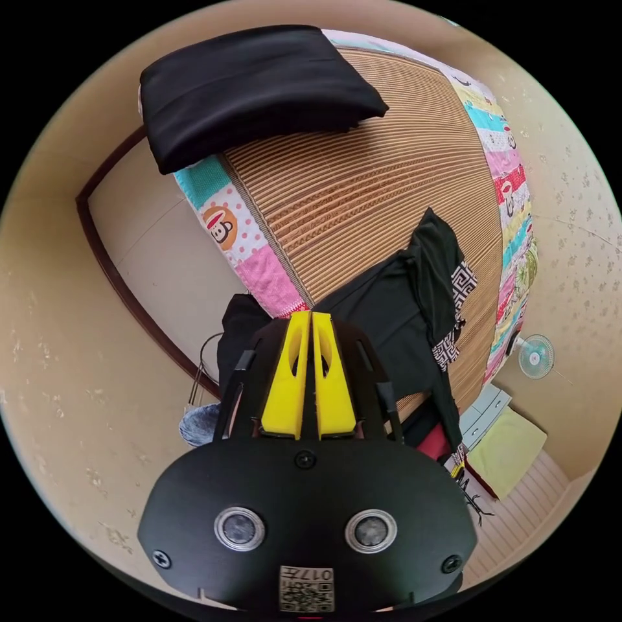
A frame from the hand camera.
Tell me the distance from the viewpoint to the black long sleeve at 389,311. 37.8 cm, roughly.
Give me the range from the camera to pixel 182,260. Looks like 75.3 cm.
Can you tell how much farther the camera is from pixel 153,337 than from pixel 374,332? Something like 37.0 cm.
what depth is pixel 269,216 at It's about 25.0 cm away.
what is distance of pixel 169,298 to the camera That's 79.1 cm.
